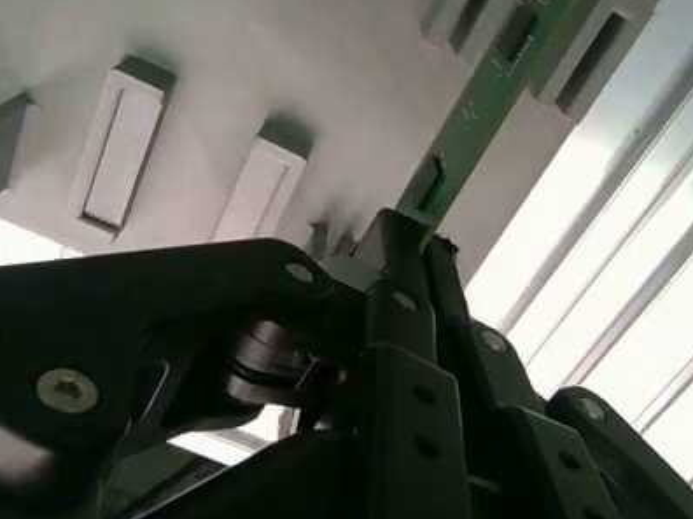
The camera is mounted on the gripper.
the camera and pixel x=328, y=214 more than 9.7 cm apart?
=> yes
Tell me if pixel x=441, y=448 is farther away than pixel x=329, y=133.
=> no
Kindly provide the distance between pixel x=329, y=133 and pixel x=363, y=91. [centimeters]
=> 1.7 cm
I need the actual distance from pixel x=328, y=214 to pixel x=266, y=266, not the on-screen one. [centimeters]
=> 13.1 cm
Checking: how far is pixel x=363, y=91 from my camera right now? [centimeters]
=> 22.0 cm
